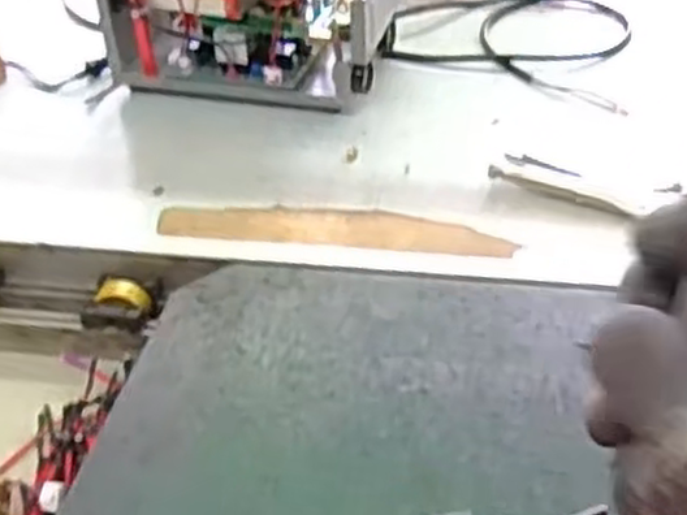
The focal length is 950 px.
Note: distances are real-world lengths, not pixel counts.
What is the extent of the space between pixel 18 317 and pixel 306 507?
36.9 cm

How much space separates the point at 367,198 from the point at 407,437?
0.280 metres

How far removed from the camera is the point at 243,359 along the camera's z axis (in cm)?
73.4

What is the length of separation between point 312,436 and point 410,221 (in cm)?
24.3

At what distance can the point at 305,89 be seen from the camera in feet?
3.388

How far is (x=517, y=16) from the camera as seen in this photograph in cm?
114.7

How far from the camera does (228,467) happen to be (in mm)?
662

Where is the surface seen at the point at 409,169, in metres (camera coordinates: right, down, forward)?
(0.063, -0.085, 0.912)

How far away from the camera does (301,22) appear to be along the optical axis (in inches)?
39.82

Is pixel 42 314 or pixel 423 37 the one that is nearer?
pixel 42 314

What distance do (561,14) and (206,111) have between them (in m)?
0.455

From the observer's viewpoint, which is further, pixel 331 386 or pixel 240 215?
pixel 240 215

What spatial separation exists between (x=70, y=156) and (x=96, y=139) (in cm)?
4.0

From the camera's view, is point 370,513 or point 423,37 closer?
point 370,513

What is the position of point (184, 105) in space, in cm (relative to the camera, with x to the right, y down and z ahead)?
(-17.3, -16.7, 105.2)

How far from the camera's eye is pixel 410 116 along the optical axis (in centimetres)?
98.8

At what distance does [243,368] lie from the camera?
0.725 m

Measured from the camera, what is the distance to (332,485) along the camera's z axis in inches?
25.57

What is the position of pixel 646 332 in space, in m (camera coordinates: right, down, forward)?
(0.076, 0.019, 0.237)

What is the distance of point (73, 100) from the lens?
3.520 feet

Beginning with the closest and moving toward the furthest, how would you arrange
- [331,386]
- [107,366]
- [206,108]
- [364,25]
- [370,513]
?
[370,513] < [331,386] < [107,366] < [364,25] < [206,108]

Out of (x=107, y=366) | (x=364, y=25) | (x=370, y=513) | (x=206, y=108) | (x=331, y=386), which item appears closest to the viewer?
(x=370, y=513)

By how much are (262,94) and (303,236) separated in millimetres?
247
